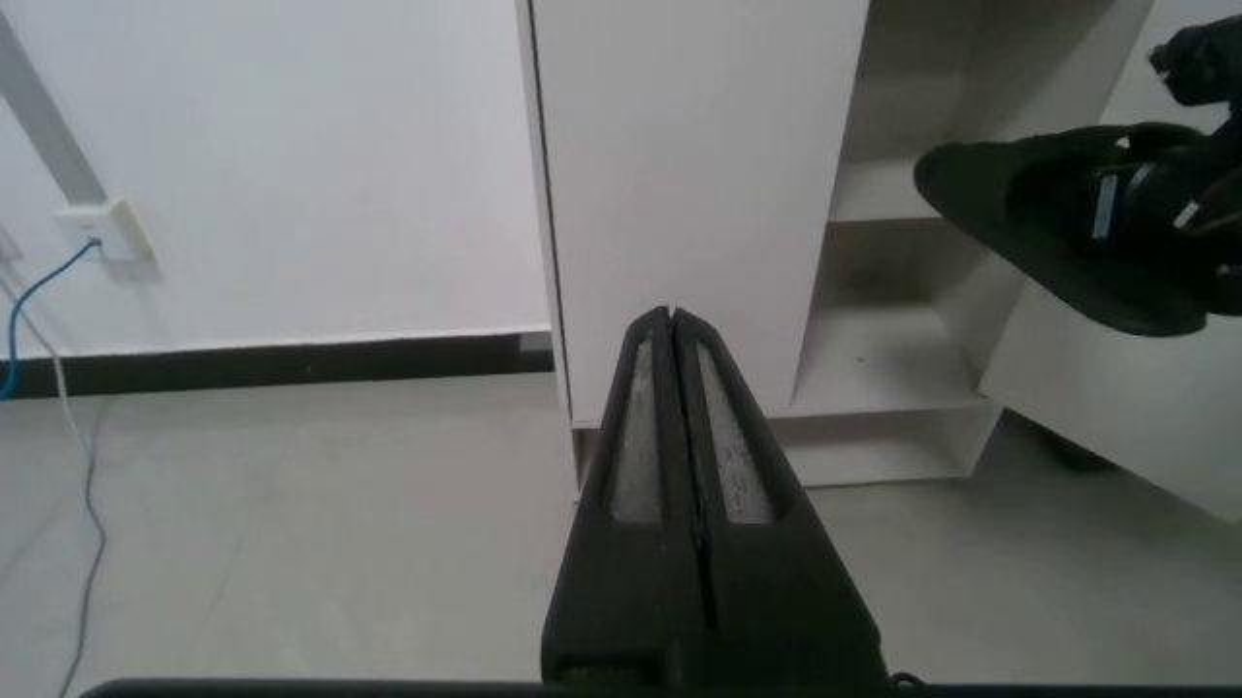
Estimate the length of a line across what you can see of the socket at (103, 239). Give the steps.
True size ≈ 5.7 cm
Edges: (98, 206), (106, 259)
Size in the image = sqrt((106 - 98)^2 + (259 - 206)^2) = 54 px
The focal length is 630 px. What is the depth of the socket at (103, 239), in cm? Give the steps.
Depth = focal length * true size / size in the image = 630 * 5.7 / 54 = 66.5 cm
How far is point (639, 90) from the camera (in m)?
0.401
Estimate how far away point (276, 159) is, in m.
0.631
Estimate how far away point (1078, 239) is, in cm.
29.8
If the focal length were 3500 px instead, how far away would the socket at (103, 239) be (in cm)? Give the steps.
Depth = focal length * true size / size in the image = 3500 * 5.7 / 54 = 369.4 cm
